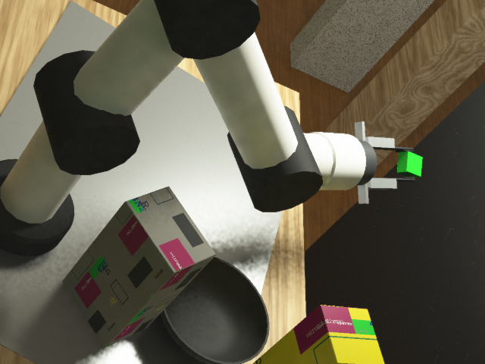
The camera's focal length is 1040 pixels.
Taking 8 ft as the threshold, is the point at (19, 263) beyond it from the camera? Answer yes or no. Answer: no
The box @ (137, 265) is less than 5.5 ft from camera, true? Answer yes or no. Answer: yes
If you measured straight from the bowl @ (219, 316) to the point at (19, 263) with a ruler, what would you get in feet? Answer: It's about 0.9 ft.
